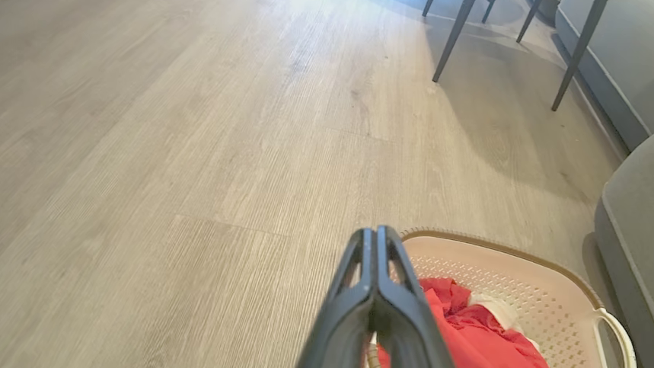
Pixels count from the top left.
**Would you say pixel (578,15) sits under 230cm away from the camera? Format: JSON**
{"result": true}

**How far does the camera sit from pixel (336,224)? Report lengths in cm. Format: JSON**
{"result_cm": 66}

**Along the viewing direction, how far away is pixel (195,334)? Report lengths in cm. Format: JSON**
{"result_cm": 51}

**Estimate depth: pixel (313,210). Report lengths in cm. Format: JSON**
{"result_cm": 68}

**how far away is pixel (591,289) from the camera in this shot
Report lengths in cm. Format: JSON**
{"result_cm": 43}

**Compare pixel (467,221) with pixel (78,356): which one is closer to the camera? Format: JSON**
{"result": "pixel (78,356)"}

